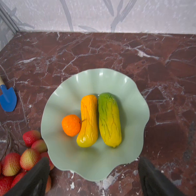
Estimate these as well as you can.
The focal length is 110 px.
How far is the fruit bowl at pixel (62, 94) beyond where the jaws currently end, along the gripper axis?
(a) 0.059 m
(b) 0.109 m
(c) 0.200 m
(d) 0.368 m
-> (c) 0.200 m
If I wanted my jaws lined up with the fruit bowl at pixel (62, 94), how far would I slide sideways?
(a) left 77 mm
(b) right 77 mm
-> (a) left 77 mm
